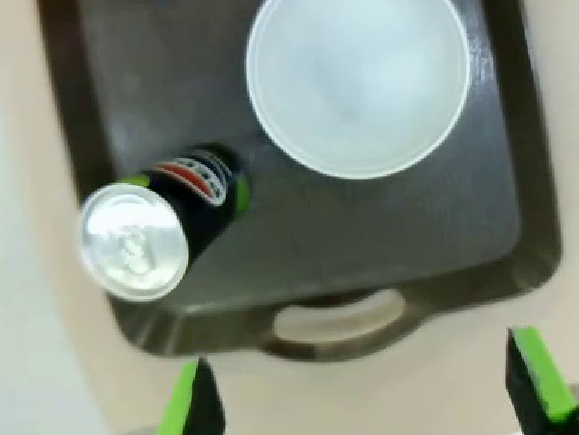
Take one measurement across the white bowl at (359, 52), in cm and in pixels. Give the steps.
Real size: about 11.1 cm
Edge pixels: (246, 65), (469, 65)
Apparent size = 469 - 246 = 223 px
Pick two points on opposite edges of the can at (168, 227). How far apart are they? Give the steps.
Real size: about 4.7 cm
Edge pixels: (143, 171), (187, 270)
Apparent size = sqrt((187 - 143)^2 + (270 - 171)^2) = 108 px
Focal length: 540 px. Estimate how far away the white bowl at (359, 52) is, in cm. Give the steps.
Depth = focal length * real size / apparent size = 540 * 11.1 / 223 = 26.9 cm
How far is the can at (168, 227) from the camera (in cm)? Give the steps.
Depth = focal length * real size / apparent size = 540 * 4.7 / 108 = 23.5 cm
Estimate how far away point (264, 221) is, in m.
0.328
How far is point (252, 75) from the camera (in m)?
0.256
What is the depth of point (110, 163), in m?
0.322
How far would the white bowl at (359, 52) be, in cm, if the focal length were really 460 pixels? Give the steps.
Depth = focal length * real size / apparent size = 460 * 11.1 / 223 = 22.9 cm
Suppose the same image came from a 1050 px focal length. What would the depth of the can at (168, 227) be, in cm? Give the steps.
Depth = focal length * real size / apparent size = 1050 * 4.7 / 108 = 45.7 cm
